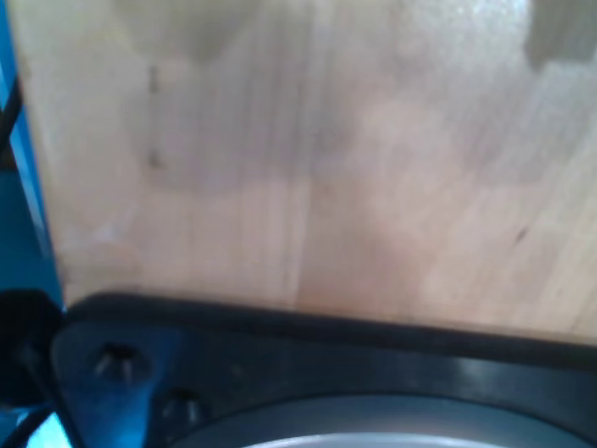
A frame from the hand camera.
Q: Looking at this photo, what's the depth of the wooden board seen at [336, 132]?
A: 0.108 meters
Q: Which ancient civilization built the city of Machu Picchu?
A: The Inca civilization built Machu Picchu.
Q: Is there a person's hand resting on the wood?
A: No, there is no hand in view.
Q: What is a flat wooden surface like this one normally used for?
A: It is normally used as a work surface or tabletop to put things on.
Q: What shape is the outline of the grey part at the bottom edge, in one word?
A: Curved
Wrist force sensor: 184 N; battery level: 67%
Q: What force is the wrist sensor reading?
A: 184 N
